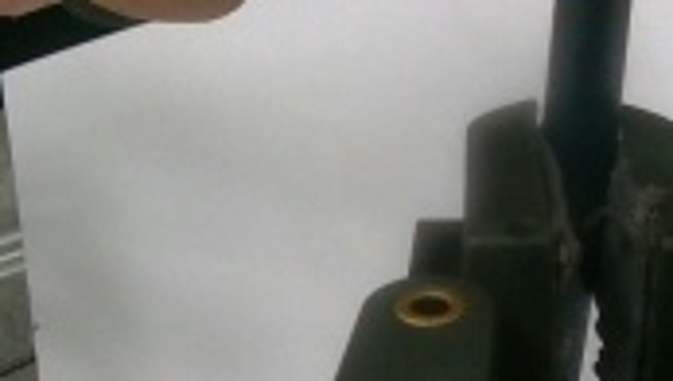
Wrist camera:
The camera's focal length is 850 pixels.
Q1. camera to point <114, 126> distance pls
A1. About 44.4 centimeters from the camera.

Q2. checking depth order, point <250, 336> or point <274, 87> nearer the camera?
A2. point <250, 336>

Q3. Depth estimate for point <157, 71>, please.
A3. Approximately 47.2 centimeters.

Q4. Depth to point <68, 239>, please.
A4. About 38.7 centimeters from the camera.

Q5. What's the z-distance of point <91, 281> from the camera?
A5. Maybe 36.5 centimeters.

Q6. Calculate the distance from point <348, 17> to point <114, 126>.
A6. About 13.6 centimeters.

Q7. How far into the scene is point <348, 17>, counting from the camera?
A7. Point <348, 17> sits about 47.7 centimeters away.

